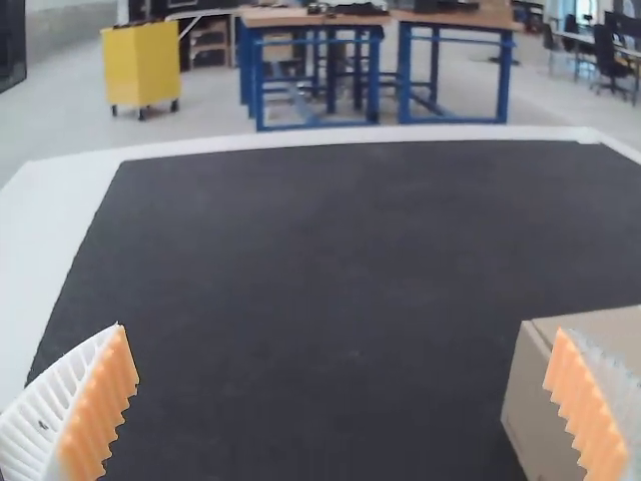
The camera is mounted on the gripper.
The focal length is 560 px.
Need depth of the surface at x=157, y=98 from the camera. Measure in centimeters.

457.2

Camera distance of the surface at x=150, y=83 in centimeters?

446.8

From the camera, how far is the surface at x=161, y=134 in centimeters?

397.2

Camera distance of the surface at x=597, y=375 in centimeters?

10.2

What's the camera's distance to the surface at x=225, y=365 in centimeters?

42.7

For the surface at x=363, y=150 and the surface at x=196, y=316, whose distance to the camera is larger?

surface at x=363, y=150

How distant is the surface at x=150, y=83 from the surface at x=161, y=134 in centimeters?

84.5

